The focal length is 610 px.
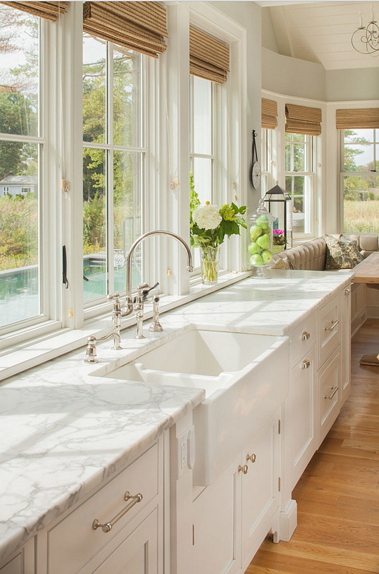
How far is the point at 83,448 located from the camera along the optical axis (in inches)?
50.4

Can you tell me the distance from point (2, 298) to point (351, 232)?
20.1 ft

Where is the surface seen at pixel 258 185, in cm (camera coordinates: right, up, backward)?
(46, 69, -413)

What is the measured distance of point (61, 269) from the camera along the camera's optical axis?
2.20 metres

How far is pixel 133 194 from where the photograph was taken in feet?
9.30

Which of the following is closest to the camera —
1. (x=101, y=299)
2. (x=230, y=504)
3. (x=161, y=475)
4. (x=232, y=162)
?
(x=161, y=475)

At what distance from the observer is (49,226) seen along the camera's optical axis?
220cm

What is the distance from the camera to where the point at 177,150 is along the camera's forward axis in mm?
3000

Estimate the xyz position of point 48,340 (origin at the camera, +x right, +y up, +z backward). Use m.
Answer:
(-0.49, -0.18, -2.09)

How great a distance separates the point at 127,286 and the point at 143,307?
0.11 m

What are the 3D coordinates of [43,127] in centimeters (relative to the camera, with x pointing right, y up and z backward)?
(-51, 56, -213)

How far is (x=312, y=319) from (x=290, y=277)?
0.97 meters

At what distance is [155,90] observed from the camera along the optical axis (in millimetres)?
2961

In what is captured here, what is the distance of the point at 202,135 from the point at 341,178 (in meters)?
4.15

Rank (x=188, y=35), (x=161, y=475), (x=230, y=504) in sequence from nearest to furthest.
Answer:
(x=161, y=475) < (x=230, y=504) < (x=188, y=35)

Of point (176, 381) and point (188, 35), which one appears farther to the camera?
point (188, 35)

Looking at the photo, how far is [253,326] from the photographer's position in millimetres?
2486

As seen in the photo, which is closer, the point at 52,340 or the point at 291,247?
the point at 52,340

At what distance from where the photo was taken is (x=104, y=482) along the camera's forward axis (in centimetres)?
122

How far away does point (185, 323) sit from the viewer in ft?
8.36

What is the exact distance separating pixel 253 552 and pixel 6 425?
1184 millimetres

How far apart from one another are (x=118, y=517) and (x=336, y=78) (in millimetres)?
6856

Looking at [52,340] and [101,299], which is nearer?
[52,340]
